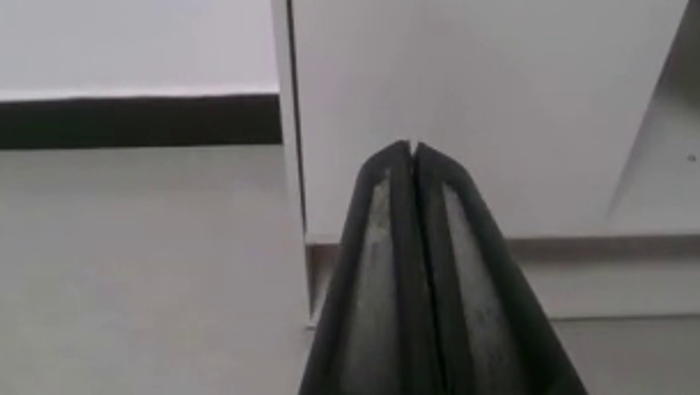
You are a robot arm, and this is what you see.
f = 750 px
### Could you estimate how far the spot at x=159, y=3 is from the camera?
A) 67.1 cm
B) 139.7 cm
A

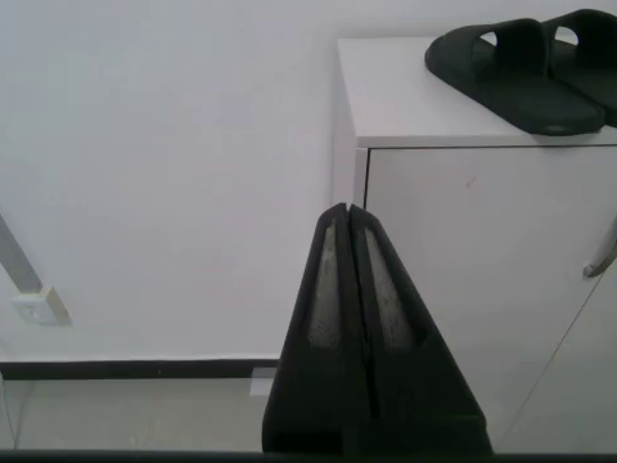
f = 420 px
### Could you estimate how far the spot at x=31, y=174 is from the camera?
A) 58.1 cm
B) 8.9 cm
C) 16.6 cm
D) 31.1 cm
A

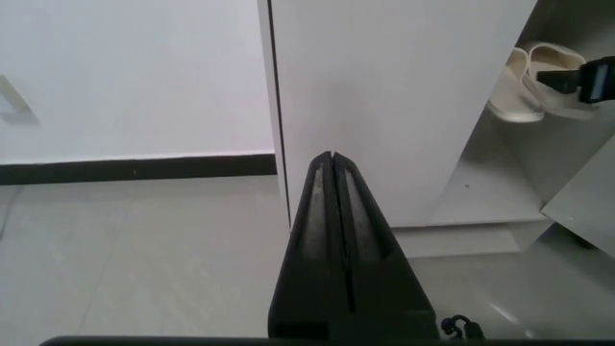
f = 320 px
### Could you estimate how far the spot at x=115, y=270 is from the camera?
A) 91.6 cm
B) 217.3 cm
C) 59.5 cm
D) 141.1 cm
C

